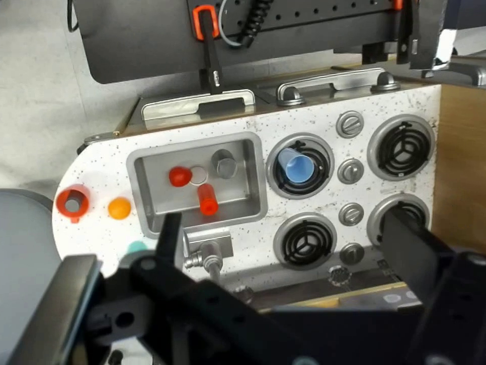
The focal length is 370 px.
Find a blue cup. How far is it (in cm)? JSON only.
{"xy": [295, 167], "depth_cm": 61.8}
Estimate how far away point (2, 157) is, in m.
1.208
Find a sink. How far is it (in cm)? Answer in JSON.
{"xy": [258, 172], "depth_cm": 69.3}
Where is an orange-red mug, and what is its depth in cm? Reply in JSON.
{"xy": [63, 209], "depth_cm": 65.0}
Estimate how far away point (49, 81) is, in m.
1.143
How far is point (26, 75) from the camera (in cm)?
112.8
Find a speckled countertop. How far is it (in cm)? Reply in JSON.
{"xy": [100, 158], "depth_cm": 66.9}
